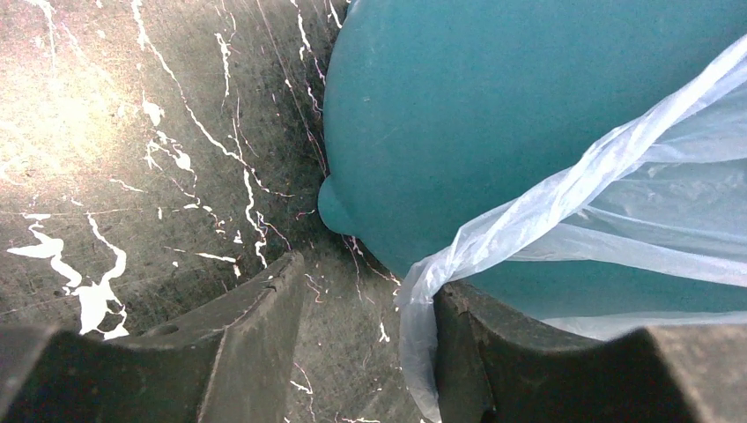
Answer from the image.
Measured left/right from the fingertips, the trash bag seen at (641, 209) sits 79 millimeters to the right.
